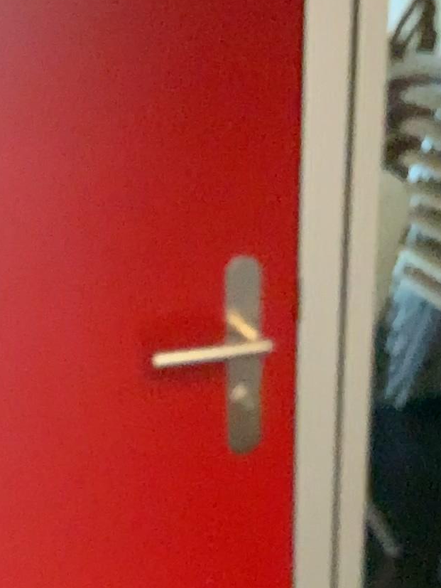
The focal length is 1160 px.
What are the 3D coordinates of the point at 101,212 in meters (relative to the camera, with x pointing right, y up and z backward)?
(-0.12, 0.08, -1.16)

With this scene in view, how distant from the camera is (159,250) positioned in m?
1.20

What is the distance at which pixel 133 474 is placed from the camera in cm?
127

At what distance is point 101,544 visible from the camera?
1.28 meters

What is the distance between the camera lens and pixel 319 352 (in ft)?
4.28

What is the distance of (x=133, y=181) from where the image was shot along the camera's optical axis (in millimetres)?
1162

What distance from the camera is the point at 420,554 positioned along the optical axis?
2.76m

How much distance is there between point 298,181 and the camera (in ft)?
4.04

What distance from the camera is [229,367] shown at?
127 cm

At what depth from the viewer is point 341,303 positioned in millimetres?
1294
